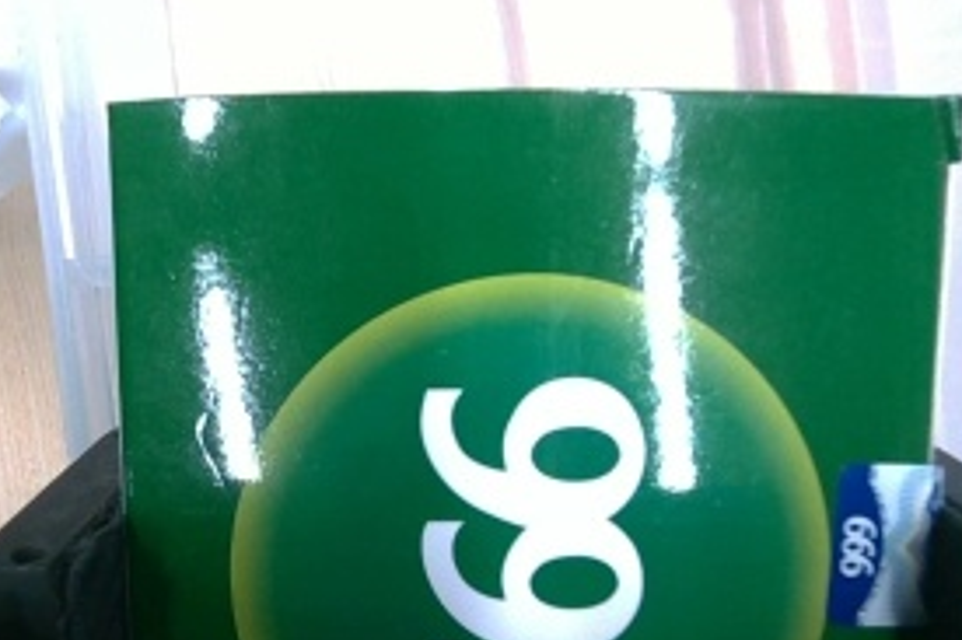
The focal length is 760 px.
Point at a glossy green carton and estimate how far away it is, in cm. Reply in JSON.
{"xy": [529, 323], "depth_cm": 6.9}
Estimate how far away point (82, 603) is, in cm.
6.6
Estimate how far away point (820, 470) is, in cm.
7.2
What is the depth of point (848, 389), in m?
0.071
